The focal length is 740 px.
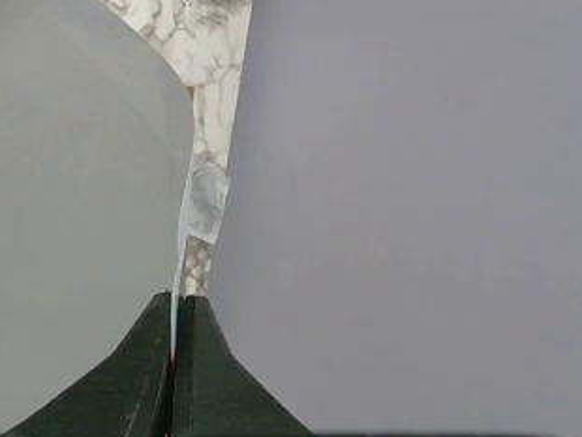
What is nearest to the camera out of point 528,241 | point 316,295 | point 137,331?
point 137,331

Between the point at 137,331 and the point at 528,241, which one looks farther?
the point at 528,241

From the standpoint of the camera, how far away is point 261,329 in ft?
2.957

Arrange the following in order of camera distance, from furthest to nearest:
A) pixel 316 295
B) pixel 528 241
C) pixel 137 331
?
pixel 316 295 → pixel 528 241 → pixel 137 331

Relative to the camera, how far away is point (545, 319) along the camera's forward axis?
2.653ft

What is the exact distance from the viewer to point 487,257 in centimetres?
83.0

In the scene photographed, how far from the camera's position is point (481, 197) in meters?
0.835

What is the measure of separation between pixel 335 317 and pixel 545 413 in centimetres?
24.4

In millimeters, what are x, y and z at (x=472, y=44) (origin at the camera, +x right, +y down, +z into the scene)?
(200, -195, 844)

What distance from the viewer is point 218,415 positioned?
8.3 centimetres

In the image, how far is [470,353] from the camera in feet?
2.724

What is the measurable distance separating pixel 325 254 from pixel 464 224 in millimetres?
161

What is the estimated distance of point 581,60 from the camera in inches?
31.89

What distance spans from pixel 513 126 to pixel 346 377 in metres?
0.339

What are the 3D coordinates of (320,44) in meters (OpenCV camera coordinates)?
(0.033, -0.211, 0.896)

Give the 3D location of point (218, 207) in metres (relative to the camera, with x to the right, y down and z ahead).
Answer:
(-0.088, -0.014, 0.885)

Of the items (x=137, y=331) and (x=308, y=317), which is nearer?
(x=137, y=331)

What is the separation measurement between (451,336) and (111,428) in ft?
2.593

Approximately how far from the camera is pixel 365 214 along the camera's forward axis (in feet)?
2.859

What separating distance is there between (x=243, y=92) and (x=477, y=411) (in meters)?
0.462

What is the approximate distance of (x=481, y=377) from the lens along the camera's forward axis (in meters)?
0.825

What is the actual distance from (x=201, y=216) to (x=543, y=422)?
0.431 m
